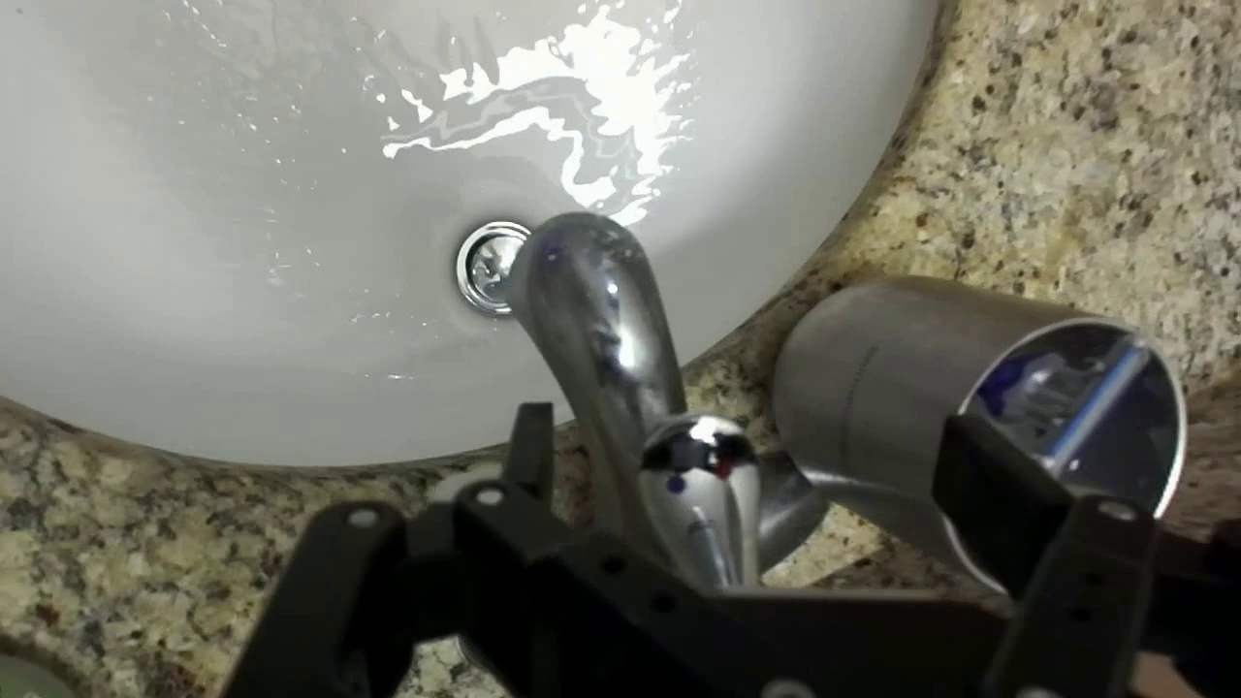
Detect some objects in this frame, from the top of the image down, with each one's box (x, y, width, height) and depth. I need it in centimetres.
1. chrome faucet: [507, 213, 305, 375]; 14.9 cm
2. stainless steel cup: [773, 277, 413, 312]; 21.4 cm

